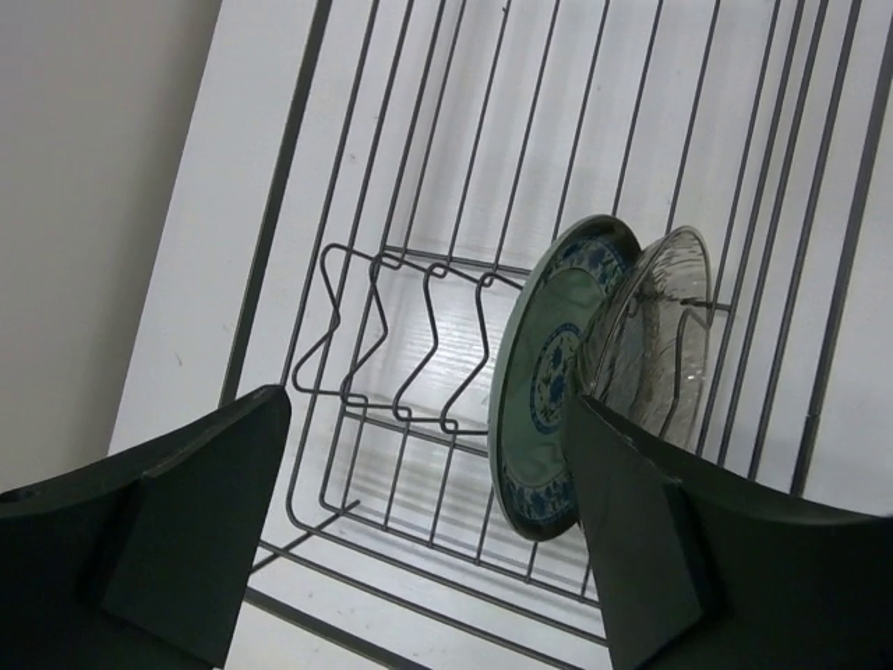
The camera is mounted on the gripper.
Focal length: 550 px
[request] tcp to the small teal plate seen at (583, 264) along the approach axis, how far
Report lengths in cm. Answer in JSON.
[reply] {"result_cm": 10.2}
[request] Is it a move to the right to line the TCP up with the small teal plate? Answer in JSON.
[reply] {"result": true}
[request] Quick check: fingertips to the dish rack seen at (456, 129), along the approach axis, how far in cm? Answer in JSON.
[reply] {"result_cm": 25.9}
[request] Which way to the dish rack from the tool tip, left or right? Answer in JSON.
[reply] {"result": "right"}
